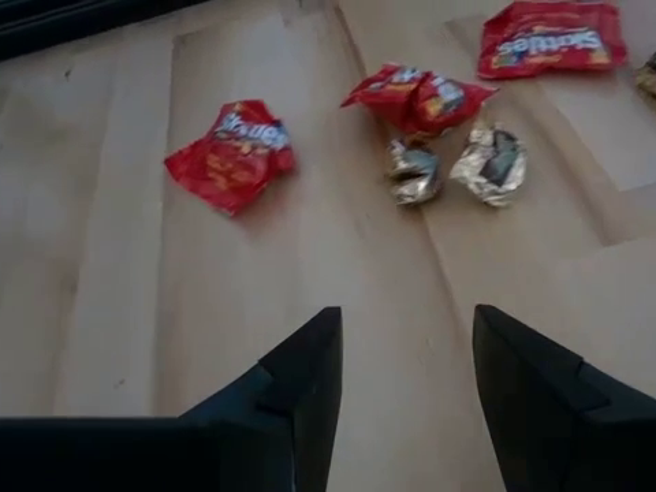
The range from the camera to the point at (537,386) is 7 centimeters.
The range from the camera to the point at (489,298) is 19 centimeters.
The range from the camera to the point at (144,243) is 25 centimeters.
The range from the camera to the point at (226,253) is 23 centimeters.
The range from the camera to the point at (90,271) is 25 centimeters.
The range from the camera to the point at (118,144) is 31 centimeters.
